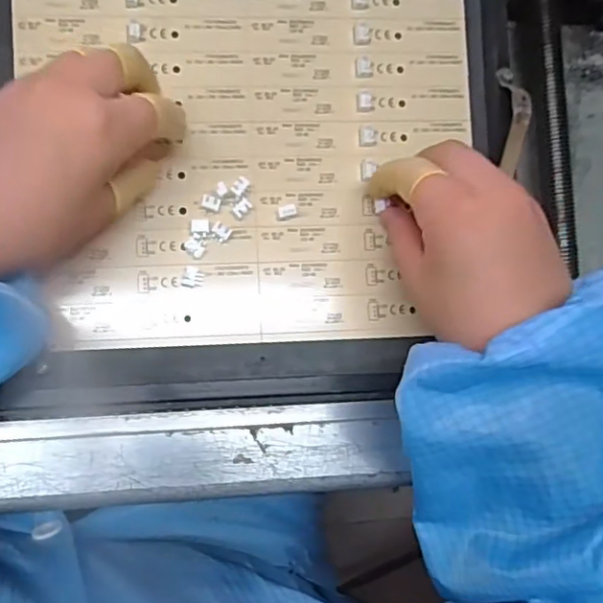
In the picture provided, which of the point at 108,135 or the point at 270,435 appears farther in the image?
the point at 270,435

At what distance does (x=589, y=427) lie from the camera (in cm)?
28.5

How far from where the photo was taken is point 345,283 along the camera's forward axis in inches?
13.90

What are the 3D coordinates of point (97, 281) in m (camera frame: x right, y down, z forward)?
(-0.114, -0.010, 0.314)

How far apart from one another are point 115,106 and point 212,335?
0.435 feet

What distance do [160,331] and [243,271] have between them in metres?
0.057

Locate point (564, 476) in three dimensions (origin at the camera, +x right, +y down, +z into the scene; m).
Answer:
(0.115, 0.081, 0.286)

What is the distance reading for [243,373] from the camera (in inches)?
12.85

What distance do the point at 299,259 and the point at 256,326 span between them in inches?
1.80

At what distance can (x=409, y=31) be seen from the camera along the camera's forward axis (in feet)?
1.247

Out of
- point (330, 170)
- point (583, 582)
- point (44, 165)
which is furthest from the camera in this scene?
point (330, 170)

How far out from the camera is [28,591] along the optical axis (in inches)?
9.72

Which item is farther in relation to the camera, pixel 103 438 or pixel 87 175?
pixel 103 438

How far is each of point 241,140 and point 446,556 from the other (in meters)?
0.258

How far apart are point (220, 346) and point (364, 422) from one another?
0.091m

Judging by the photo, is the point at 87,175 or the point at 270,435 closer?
the point at 87,175

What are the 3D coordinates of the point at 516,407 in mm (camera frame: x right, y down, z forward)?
(93, 50, 284)

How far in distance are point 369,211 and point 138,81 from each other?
0.491ft

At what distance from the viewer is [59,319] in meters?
0.304

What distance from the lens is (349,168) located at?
14.20 inches

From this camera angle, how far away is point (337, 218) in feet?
1.167

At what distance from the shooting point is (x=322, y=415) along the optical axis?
330 mm

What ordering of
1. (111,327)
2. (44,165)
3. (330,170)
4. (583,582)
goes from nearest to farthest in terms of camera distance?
(44,165), (583,582), (111,327), (330,170)
